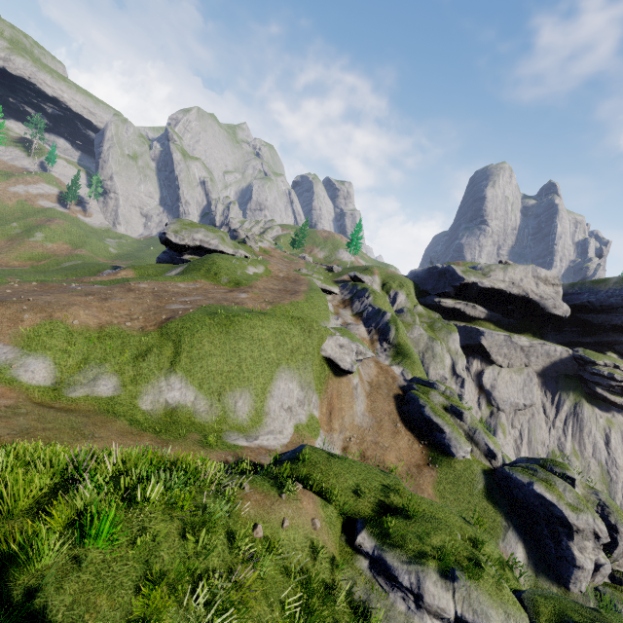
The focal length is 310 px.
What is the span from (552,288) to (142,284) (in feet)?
209

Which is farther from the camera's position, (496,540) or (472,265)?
(472,265)

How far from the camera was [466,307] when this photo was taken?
5647 cm

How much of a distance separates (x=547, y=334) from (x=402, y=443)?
178ft

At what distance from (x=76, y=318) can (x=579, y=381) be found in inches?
2765

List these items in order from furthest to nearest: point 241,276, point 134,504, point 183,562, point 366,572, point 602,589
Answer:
point 241,276, point 602,589, point 366,572, point 134,504, point 183,562

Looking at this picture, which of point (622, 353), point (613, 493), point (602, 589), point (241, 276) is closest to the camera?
point (602, 589)

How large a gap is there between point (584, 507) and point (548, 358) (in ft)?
139

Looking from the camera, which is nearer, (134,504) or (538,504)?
(134,504)

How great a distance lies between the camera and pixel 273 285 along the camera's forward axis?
3728 cm

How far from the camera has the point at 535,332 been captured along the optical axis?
57188 mm

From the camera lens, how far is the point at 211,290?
101 ft

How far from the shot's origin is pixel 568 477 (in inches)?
804

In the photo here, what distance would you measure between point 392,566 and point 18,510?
965cm

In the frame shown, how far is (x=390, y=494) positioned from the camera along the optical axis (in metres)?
12.2

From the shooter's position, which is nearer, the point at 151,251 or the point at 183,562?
the point at 183,562

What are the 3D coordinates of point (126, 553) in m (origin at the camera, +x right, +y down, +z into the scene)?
(-3.46, 4.51, 5.81)

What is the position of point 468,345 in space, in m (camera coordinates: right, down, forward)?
(27.51, 5.88, 54.50)

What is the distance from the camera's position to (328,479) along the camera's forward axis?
39.8 feet

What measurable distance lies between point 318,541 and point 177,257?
150 ft

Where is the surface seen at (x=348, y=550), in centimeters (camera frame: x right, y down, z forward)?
(118, 772, 1006)

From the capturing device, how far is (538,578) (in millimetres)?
18281

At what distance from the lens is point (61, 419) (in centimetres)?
1341
